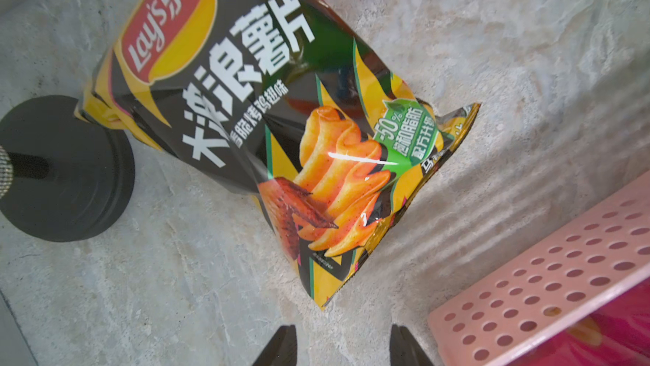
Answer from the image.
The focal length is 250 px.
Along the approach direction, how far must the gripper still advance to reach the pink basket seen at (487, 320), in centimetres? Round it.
Something like 4 cm.
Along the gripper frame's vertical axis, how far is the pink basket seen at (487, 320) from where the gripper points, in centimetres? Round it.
You'd move 5 cm down.
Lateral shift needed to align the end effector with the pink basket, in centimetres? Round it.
Approximately 9 cm right.
